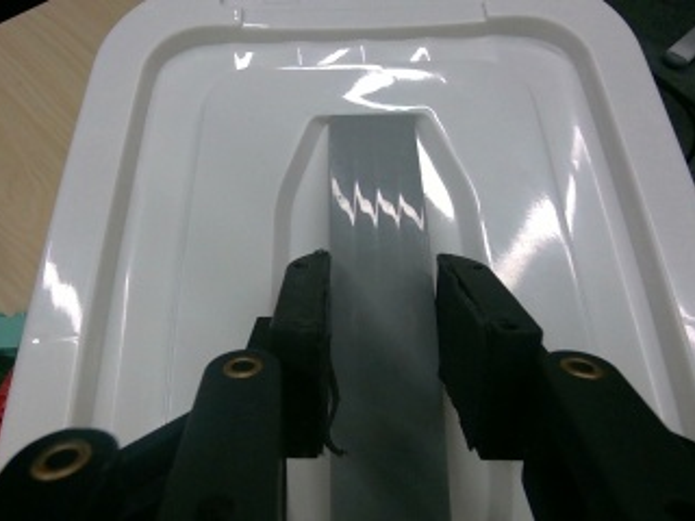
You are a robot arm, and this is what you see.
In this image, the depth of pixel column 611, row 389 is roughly 2.5 inches.
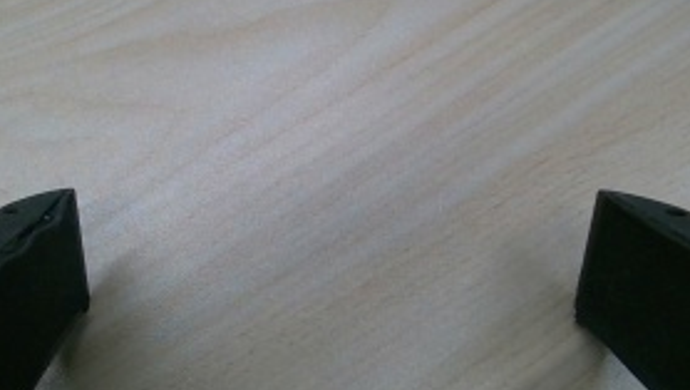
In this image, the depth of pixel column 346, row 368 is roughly 3.7 inches.
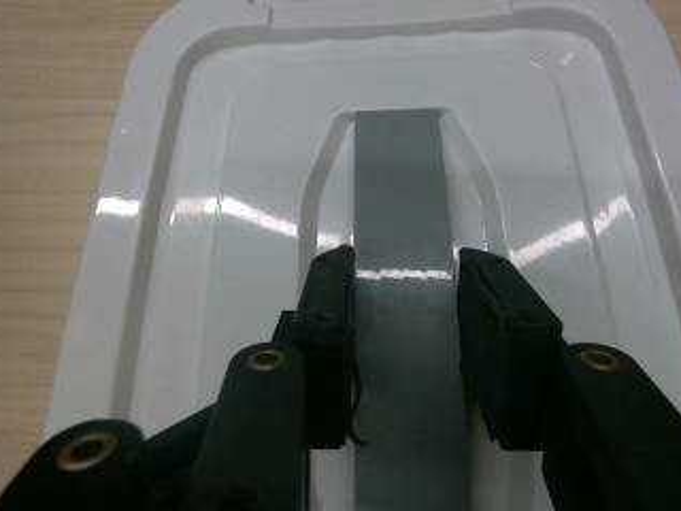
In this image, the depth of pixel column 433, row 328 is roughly 3.6 inches.
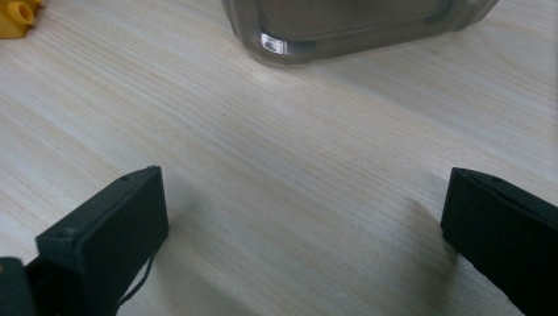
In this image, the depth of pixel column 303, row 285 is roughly 3.5 inches.
